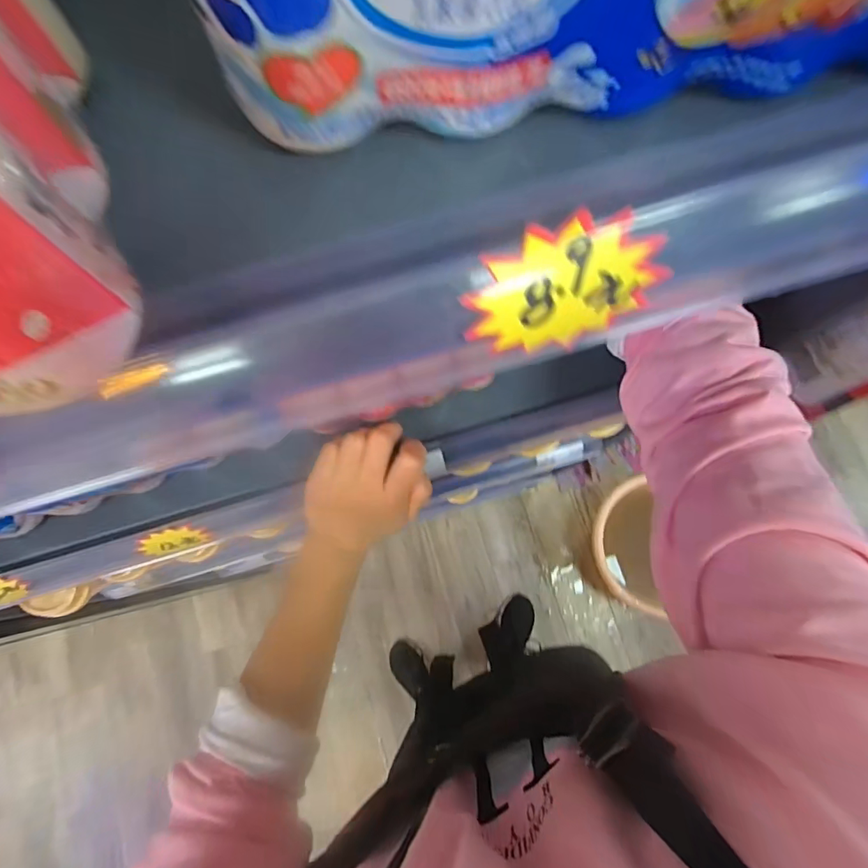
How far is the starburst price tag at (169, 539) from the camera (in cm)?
41.4
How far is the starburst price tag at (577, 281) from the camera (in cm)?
15.0
